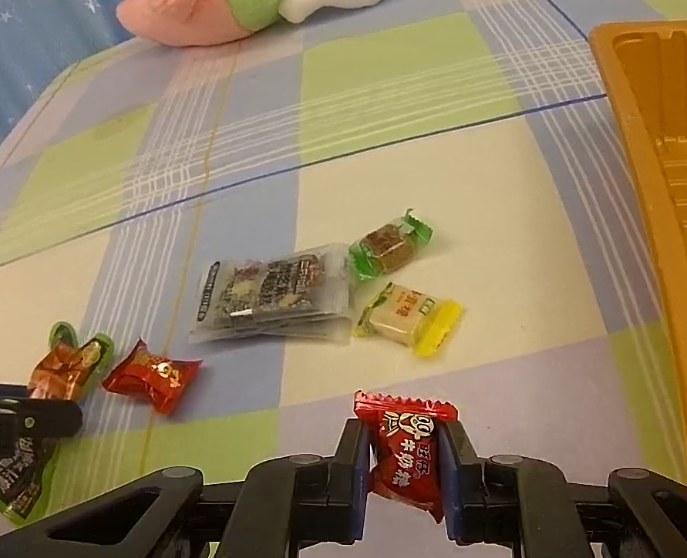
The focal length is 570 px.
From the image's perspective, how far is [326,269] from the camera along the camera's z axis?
10.89 inches

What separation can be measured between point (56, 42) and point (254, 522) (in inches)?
36.45

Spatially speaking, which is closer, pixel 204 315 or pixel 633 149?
pixel 633 149

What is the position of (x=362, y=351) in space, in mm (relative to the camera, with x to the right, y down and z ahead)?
(8, 33, 262)

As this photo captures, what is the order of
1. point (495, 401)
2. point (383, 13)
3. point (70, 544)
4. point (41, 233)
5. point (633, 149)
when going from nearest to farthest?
point (70, 544)
point (633, 149)
point (495, 401)
point (41, 233)
point (383, 13)

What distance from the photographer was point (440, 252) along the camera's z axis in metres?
0.286

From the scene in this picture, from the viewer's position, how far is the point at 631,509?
71 mm

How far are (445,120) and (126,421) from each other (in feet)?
0.857

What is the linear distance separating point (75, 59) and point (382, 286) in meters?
0.769

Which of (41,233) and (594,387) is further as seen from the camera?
(41,233)

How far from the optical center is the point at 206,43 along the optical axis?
22.33 inches

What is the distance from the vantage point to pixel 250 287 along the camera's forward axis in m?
0.282

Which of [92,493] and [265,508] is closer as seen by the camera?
[265,508]

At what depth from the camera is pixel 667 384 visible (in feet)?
0.661

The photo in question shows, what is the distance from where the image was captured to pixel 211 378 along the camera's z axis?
280 millimetres

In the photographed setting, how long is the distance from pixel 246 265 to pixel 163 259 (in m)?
0.091

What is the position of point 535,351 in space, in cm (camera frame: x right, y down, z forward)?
(8.0, 3.0, 23.2)

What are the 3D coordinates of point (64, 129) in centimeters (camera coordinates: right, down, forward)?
(-31.0, -16.4, 57.1)

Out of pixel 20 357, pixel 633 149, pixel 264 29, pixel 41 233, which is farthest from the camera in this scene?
pixel 264 29

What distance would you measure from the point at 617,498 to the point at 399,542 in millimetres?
138

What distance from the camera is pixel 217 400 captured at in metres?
0.269

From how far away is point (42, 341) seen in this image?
0.346 m

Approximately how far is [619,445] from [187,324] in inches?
8.85
